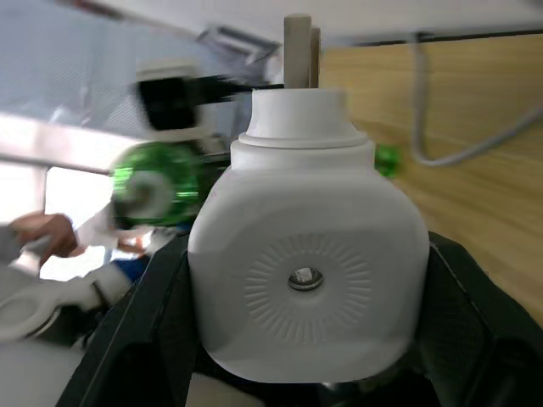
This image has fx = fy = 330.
estimated depth of the spot at (366,248) - 7.3cm
viewer distance to the spot at (387,275) - 7.5cm
the spot at (233,238) depth - 7.1cm
the spot at (481,184) or the spot at (260,93) farther away - the spot at (481,184)
the spot at (254,357) camera range - 8.5cm
